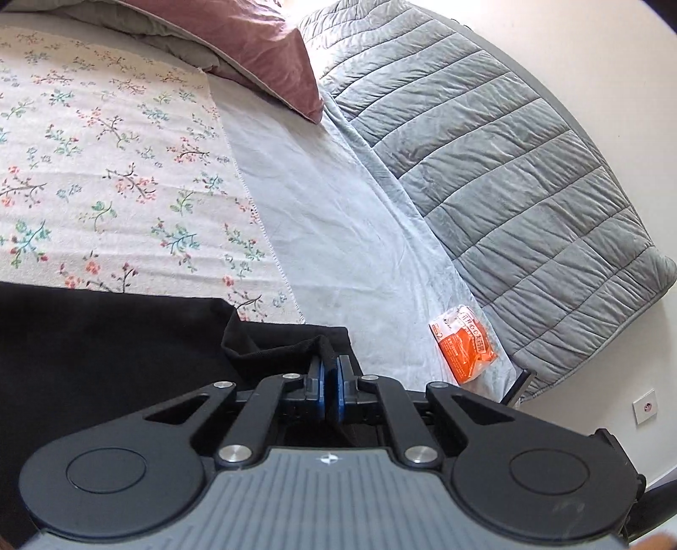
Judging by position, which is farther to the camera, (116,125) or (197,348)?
(116,125)

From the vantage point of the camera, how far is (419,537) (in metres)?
0.038

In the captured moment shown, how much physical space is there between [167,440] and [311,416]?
0.051 m

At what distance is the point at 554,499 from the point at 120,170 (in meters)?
0.327

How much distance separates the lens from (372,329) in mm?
394

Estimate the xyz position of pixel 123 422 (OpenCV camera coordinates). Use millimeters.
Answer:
(-52, 34, 63)

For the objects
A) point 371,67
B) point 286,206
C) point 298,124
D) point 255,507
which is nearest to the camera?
point 255,507

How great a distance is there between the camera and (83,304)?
5.42 inches

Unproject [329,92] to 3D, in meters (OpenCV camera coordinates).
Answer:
(0.005, -0.706, 0.976)

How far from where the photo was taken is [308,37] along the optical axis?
1061 millimetres

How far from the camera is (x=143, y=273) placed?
0.195 metres

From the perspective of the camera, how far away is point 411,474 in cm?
5.4

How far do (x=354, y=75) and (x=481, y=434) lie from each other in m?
1.175

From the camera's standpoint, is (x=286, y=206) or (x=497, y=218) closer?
(x=286, y=206)

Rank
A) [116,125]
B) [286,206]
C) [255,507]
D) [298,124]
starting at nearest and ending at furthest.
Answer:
[255,507]
[116,125]
[286,206]
[298,124]

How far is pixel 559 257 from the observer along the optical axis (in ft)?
2.012

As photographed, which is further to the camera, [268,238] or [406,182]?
[406,182]

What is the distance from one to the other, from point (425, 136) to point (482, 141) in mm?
167

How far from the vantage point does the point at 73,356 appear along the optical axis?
12.3 cm

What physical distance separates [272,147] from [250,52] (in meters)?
0.268

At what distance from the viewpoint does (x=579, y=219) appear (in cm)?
60.4

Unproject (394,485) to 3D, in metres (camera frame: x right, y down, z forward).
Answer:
(0.013, 0.038, 0.051)

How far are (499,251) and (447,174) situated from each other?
0.820 ft
